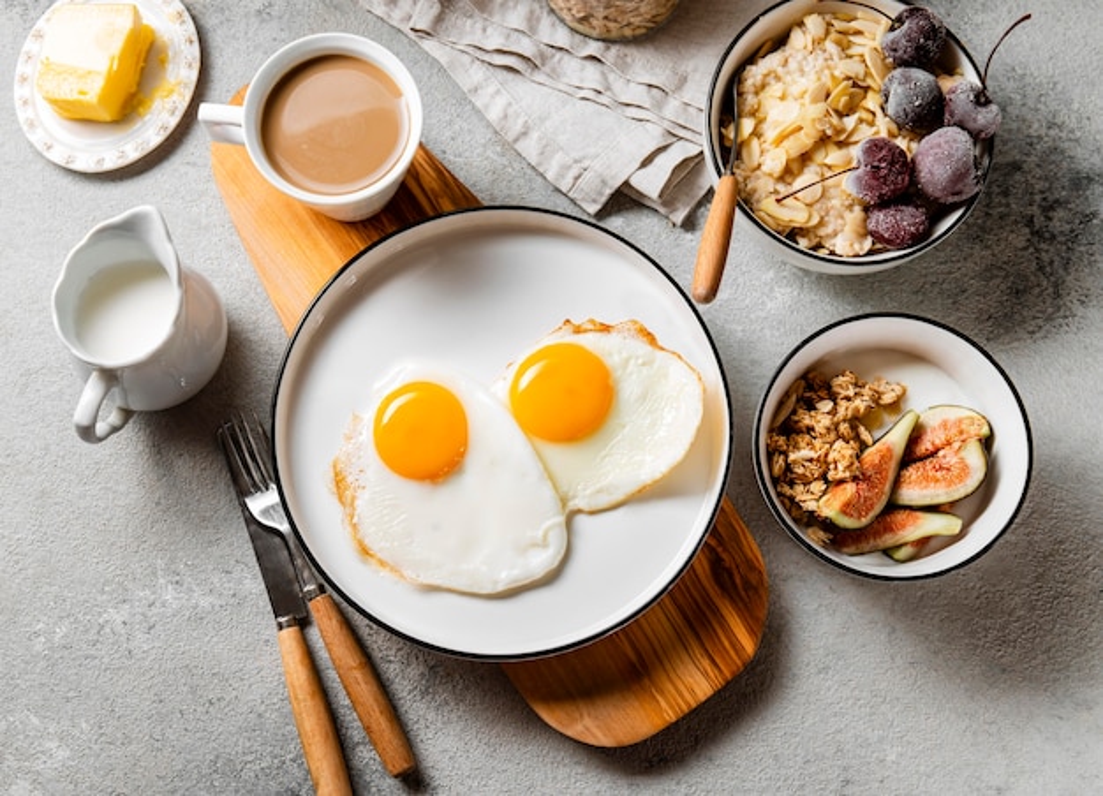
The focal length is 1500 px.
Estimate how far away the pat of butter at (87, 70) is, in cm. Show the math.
Edge pixels: (97, 3), (97, 123)
Real span ≈ 6.1 cm
Span in pixels = 123 − 3 = 120 px
Distance = focal length × real span / span in pixels = 1500 × 6.1 / 120 = 76.2 cm
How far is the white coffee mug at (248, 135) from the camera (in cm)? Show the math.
Edge pixels: (257, 69), (402, 181)
Real span ≈ 8.5 cm
Span in pixels = √((402 − 257)² + (181 − 69)²) = 183 px
Distance = focal length × real span / span in pixels = 1500 × 8.5 / 183 = 69.7 cm
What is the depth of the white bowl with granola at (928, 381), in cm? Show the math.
Edge pixels: (752, 446), (1033, 446)
Real span ≈ 13.5 cm
Span in pixels = 1033 − 752 = 281 px
Distance = focal length × real span / span in pixels = 1500 × 13.5 / 281 = 72.1 cm
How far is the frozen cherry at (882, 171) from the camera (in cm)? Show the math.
Edge pixels: (877, 136), (877, 205)
Real span ≈ 3.2 cm
Span in pixels = 205 − 136 = 69 px
Distance = focal length × real span / span in pixels = 1500 × 3.2 / 69 = 69.6 cm
